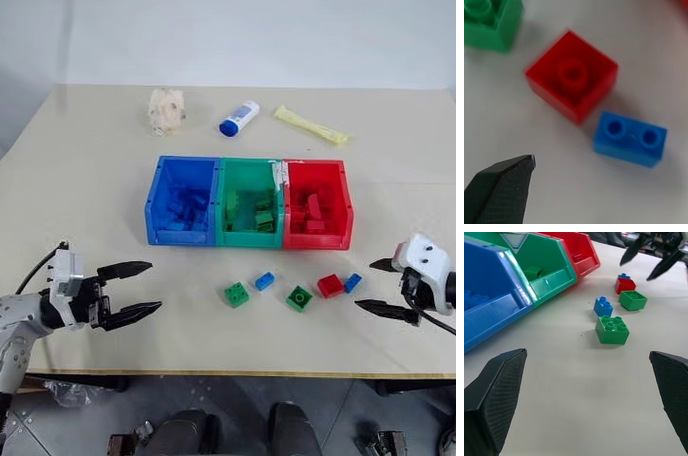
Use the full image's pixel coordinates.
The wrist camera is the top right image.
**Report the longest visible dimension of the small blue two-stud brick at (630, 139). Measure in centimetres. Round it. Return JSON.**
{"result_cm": 3}

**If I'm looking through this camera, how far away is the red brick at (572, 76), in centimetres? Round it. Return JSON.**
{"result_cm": 13}

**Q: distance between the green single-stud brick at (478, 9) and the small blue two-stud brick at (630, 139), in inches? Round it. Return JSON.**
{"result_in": 4}

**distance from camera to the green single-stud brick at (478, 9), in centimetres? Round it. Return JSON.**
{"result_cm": 13}

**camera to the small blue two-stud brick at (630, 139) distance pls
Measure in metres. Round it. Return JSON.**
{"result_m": 0.12}

